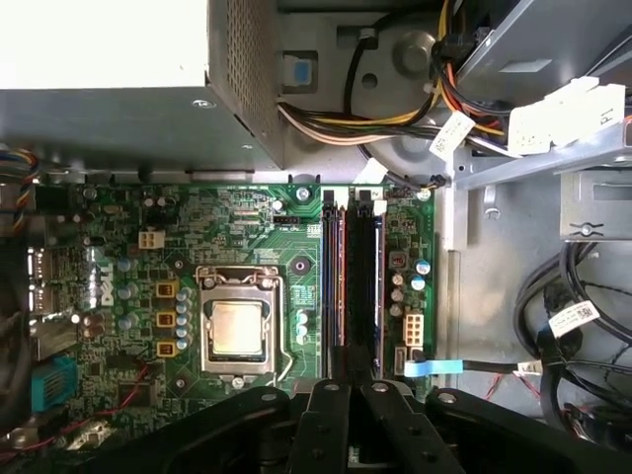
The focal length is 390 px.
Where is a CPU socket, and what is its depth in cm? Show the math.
Position in the image: (242, 300)
Endpoints: (239, 266), (239, 374)
Size in pixels = 374 - 266 = 108 px
True size ≈ 6.7 cm
Depth = focal length * true size / size in pixels = 390 * 6.7 / 108 = 24.2 cm
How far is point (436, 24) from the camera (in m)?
0.237
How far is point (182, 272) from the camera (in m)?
0.240
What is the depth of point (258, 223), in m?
0.237
